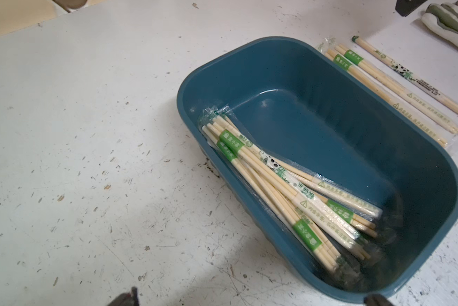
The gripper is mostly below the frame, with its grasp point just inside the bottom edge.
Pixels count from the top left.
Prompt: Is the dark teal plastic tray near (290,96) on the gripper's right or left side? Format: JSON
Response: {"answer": "right"}

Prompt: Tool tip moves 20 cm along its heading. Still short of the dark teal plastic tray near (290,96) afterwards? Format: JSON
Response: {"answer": true}

